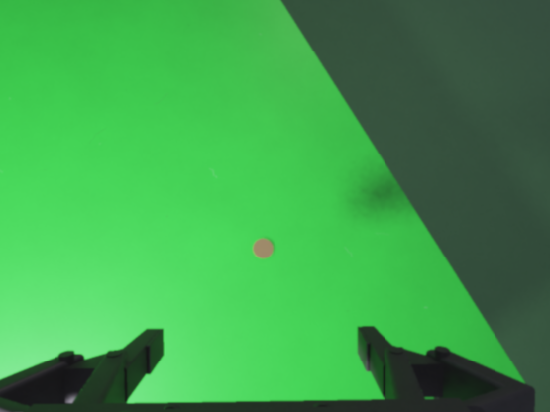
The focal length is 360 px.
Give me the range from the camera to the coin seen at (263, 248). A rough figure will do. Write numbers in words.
Thirteen inches.
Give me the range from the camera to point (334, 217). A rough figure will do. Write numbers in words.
Fourteen inches.
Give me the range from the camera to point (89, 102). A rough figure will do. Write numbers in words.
Fourteen inches.
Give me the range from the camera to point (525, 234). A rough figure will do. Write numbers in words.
Forty-nine inches.
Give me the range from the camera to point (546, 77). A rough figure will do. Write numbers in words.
Sixty-one inches.
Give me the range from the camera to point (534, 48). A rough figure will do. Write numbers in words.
Sixty-three inches.
